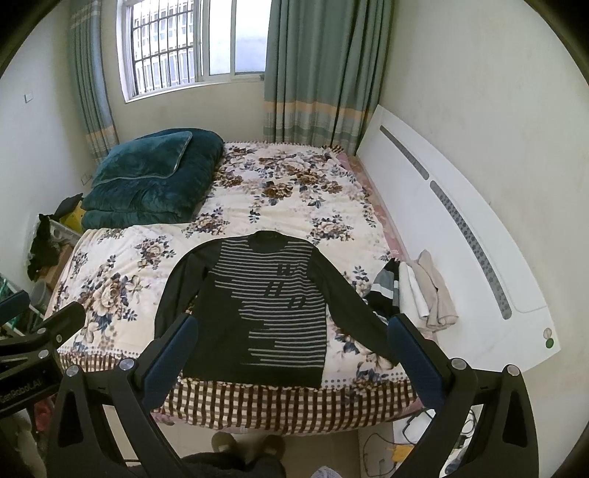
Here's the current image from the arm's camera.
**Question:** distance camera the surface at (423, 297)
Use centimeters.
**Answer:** Approximately 74.7 centimeters.

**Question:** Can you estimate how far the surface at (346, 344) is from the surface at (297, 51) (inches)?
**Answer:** Around 73.8 inches, point to point.

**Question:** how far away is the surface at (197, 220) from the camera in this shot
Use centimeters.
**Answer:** The depth is 106.1 centimeters.

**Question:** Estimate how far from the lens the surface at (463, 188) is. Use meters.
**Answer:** It's 0.731 meters away.

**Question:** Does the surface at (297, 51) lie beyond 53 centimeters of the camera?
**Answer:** Yes.

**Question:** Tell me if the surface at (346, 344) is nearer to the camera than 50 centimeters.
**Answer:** No.

